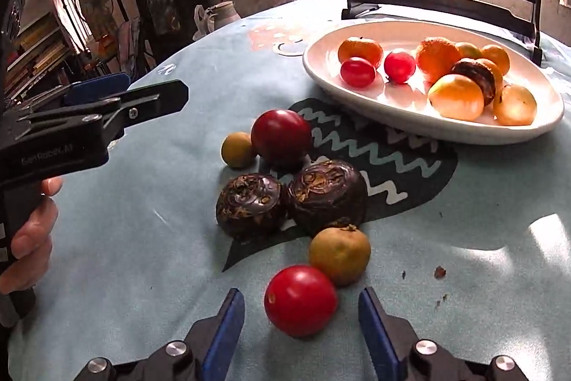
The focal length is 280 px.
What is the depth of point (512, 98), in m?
0.145
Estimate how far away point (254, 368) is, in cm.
11.4
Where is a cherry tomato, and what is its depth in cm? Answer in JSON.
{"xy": [356, 71], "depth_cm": 21.0}
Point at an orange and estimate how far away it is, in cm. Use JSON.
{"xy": [437, 55], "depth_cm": 18.8}
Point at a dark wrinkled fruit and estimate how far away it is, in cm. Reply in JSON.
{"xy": [329, 195], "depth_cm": 13.8}
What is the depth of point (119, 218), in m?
0.193
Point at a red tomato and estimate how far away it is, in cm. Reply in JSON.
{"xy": [301, 299], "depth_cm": 10.5}
